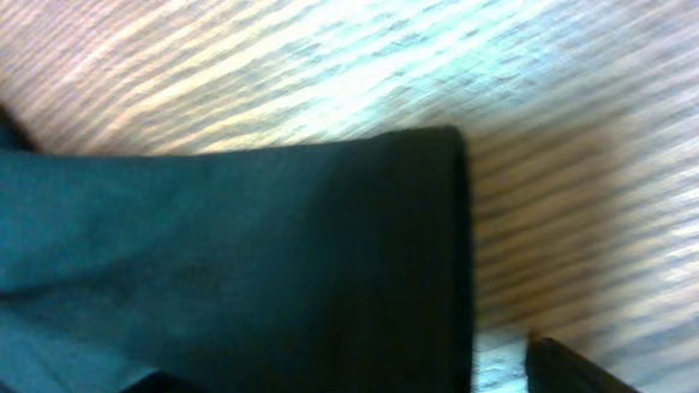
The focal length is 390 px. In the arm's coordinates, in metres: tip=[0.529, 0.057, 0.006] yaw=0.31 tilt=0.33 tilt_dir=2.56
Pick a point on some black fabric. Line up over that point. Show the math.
Black fabric: at (260, 268)
Going straight down, the gripper lands at: (381, 354)
Error right in the picture ≈ -0.033 m
Error up in the picture ≈ 0.019 m
Picture right, in the arm's axes = (cos(yaw), sin(yaw)) = (cos(0.31), sin(0.31)) = (0.952, 0.305)
Picture up, in the arm's axes = (-sin(yaw), cos(yaw)) = (-0.305, 0.952)
Move = error right * picture right + error up * picture up = -0.033 * (0.952, 0.305) + 0.019 * (-0.305, 0.952) = (-0.037, 0.008) m
New position = tip + move = (0.529, 0.057) + (-0.037, 0.008) = (0.492, 0.065) m
Length of the move = sqrt((-0.037)^2 + 0.008^2) = 0.038 m
Lined up before moving (within 0.02 m)? 0.038 >= 0.02, so no
